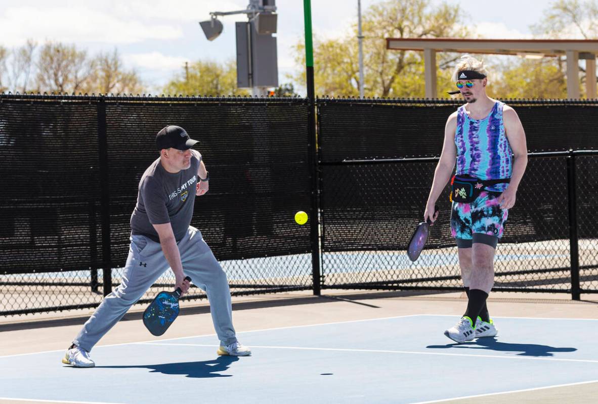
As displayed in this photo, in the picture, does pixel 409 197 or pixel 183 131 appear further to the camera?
pixel 409 197

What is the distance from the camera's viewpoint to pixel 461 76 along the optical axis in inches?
313

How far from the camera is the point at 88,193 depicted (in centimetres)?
1007

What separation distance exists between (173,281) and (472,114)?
19.1 ft

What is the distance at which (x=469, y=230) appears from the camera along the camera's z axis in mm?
8023

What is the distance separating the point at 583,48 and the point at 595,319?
1847 centimetres

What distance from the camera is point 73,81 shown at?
224 ft

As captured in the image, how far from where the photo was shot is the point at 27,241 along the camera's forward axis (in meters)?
9.76

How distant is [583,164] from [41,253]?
6844 millimetres

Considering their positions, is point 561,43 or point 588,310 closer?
point 588,310

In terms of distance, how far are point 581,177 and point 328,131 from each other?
346cm

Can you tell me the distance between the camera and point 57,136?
994cm

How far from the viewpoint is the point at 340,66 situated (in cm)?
6056

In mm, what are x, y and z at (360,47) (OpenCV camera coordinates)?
(3454, -8699, 56531)

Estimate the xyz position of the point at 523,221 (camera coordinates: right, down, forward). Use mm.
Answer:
(2678, 235, 12008)

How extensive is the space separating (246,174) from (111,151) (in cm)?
152

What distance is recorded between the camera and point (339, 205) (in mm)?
11445

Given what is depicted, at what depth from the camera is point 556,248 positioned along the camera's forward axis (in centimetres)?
1659

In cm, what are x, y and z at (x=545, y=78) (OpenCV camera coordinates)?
(1472, -740, 6003)

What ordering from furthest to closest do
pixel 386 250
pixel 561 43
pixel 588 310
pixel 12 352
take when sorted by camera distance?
pixel 561 43, pixel 386 250, pixel 588 310, pixel 12 352

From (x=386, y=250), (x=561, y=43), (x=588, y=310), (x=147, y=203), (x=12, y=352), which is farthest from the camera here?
(x=561, y=43)

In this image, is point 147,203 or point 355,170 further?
point 355,170

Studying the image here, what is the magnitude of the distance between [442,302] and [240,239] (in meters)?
2.26
